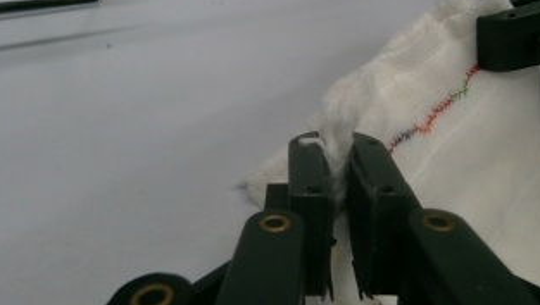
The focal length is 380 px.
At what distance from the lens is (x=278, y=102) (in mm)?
198

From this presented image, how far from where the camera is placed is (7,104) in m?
0.163

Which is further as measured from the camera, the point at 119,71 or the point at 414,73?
the point at 119,71

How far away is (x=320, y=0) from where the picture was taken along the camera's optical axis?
0.264m

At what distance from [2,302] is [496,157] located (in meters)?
0.190

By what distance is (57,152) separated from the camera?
155 mm

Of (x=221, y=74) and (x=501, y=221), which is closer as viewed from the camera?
(x=501, y=221)

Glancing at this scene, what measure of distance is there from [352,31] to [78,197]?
19.4 centimetres

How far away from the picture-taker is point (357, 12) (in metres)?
0.266

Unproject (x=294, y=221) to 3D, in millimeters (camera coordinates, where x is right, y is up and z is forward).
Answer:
(5, -13, 71)

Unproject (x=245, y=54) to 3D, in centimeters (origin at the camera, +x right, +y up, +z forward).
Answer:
(-1.3, 5.6, 21.3)

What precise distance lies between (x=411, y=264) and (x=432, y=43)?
11.0 centimetres

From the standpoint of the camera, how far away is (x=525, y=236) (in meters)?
0.172

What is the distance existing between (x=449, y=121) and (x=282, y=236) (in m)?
0.110

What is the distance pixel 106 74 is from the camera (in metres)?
0.183

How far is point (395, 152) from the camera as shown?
5.23 inches

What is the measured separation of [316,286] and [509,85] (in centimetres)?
12.9

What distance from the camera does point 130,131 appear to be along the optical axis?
0.168 meters

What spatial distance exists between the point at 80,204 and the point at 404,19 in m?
0.249

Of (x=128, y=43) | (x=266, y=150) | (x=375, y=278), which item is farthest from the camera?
(x=128, y=43)

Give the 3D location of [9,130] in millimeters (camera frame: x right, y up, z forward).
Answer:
(-105, 9, 157)

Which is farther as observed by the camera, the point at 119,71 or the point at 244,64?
the point at 244,64

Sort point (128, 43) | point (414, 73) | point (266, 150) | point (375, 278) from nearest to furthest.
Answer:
point (375, 278) < point (414, 73) < point (266, 150) < point (128, 43)
